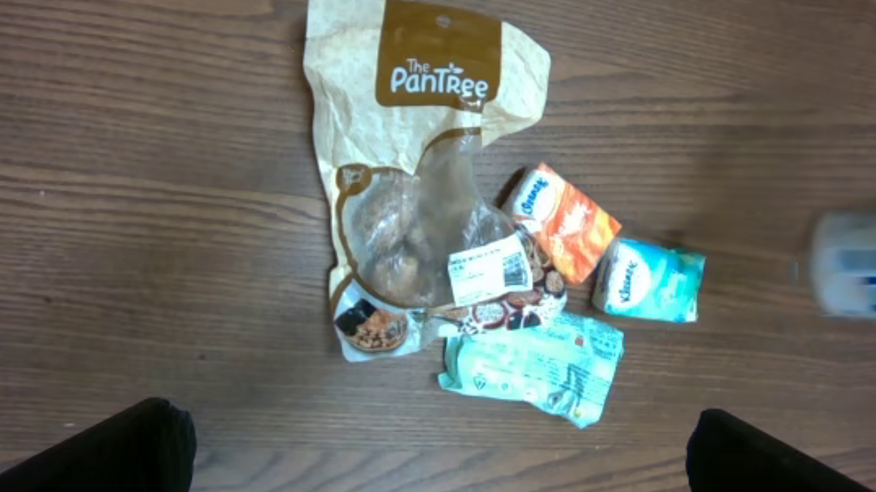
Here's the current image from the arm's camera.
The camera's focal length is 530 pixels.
Operator: Say left or right: where is the light-green packet at column 543, row 365 relative to the gripper in the picture?
Robot: Right
Operator: Say whether the light-green packet at column 543, row 365 appears up or down from the tan Pantree pouch in the image.
Robot: Down
Operator: Against the tan Pantree pouch, is the orange packet at column 554, row 210 down or up in the picture?
Robot: Down
Operator: Considering only the image, should the orange packet at column 554, row 210 be slid left or right to align with the gripper?
Robot: Left
Operator: Would the fingertips end up short of the tan Pantree pouch if the gripper moved forward exactly 500 millimeters? True or false?
Robot: False
